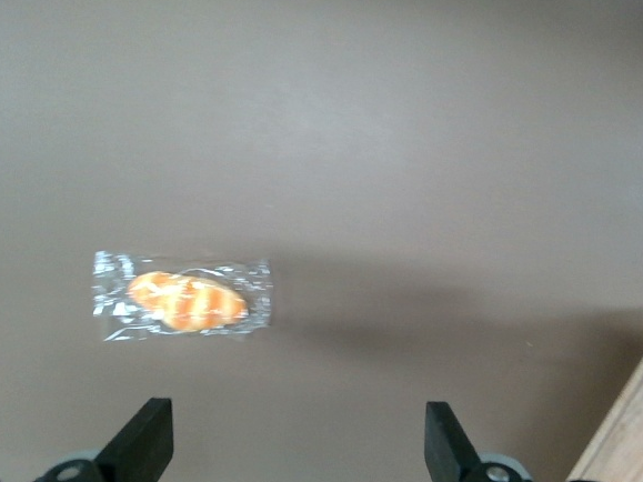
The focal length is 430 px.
The point at (348, 202) is less than 100cm from camera, true? (Y/N)
Y
What distance separates the point at (282, 400) from the camera?
53.1cm
What's the z-distance of the point at (224, 318) from the camera?
48.7cm
I want to know how far the point at (253, 430) is from the camera.
53.7cm
Find the distance between the point at (282, 400) and the point at (524, 92).
45.9cm
